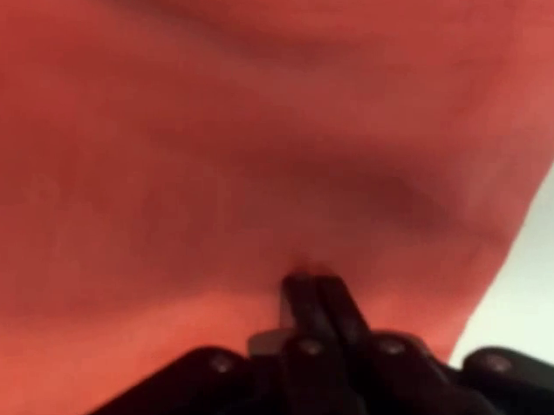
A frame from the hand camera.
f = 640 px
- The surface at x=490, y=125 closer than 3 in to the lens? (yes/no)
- No
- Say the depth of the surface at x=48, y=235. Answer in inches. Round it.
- 6 in
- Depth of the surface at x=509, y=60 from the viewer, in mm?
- 163 mm
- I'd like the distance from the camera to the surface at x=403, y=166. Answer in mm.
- 166 mm
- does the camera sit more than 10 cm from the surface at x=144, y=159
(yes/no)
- Yes
